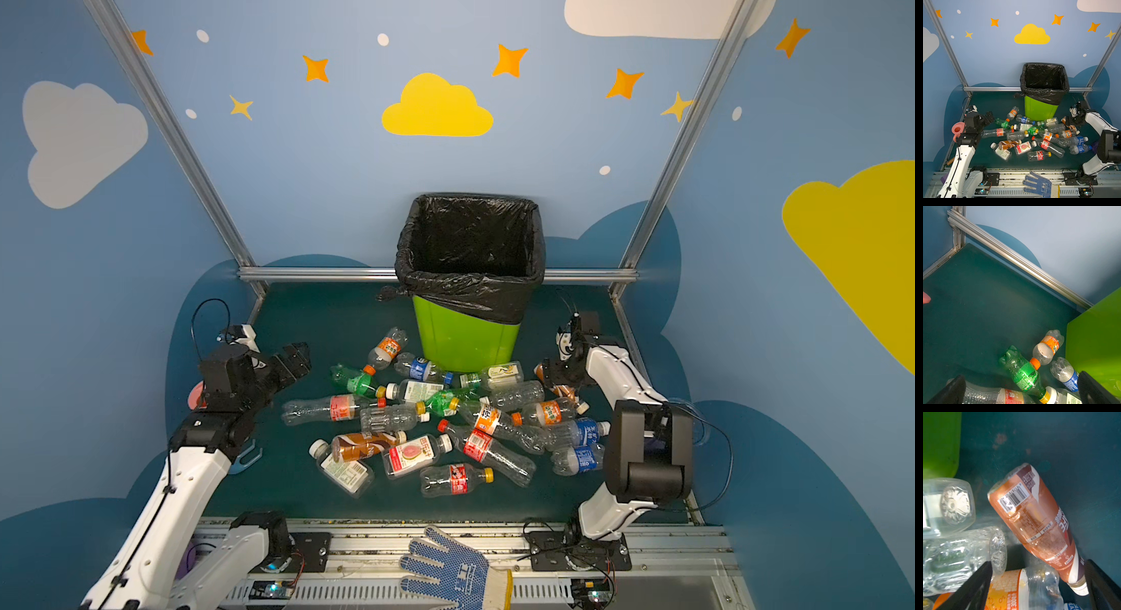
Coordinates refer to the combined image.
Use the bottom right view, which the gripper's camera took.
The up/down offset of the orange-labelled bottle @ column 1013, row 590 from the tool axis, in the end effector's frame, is 1.8 inches down.
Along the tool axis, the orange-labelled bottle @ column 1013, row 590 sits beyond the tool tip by 0.3 inches.
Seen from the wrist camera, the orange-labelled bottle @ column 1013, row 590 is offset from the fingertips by 0.9 inches left.
